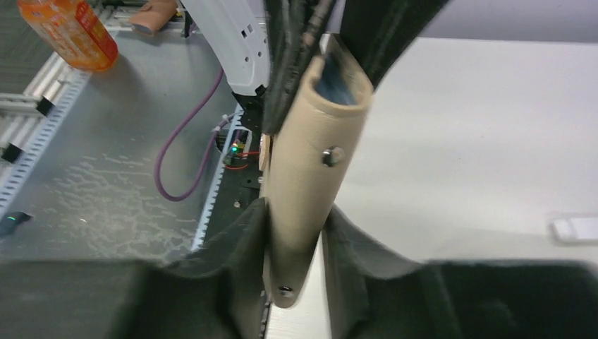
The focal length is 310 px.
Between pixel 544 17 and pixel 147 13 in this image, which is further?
pixel 147 13

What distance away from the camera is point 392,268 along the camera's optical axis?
0.222 feet

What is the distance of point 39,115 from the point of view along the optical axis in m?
0.587

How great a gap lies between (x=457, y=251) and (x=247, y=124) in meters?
0.339

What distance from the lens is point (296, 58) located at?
0.319 feet

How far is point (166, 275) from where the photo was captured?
0.127 ft

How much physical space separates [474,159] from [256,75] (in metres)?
0.356

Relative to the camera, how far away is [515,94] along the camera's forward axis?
20.52 inches

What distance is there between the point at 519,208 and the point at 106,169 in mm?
654

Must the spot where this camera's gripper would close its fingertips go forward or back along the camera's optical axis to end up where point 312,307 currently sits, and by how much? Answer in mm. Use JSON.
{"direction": "forward", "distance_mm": 247}

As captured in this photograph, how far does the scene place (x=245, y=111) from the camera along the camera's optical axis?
0.411m

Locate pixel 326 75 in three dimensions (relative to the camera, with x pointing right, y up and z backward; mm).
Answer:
(9, 30, -95)

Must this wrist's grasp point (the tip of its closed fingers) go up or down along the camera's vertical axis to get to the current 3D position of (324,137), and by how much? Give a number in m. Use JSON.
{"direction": "up", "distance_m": 0.026}

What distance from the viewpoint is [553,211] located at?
1.394ft

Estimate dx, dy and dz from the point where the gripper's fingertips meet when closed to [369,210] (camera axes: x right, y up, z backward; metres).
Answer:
(0.108, -0.041, -0.301)

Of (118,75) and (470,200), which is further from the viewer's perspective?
(118,75)

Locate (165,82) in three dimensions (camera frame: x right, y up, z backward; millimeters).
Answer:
(-264, 177, -607)

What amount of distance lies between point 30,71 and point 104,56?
1778 mm

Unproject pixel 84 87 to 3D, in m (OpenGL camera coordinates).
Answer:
(-0.436, 0.169, -0.620)

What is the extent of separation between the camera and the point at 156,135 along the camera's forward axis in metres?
0.546

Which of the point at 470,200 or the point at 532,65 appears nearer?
the point at 470,200

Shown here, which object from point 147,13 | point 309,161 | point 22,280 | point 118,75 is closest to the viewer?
point 22,280

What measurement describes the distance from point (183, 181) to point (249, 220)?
420 millimetres

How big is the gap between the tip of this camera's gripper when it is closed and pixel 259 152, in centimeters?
35.7

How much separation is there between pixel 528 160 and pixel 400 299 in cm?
54.4

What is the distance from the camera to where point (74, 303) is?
0.031 m

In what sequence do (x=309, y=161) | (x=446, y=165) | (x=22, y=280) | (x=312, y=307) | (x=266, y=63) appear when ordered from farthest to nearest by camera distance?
(x=446, y=165), (x=312, y=307), (x=266, y=63), (x=309, y=161), (x=22, y=280)
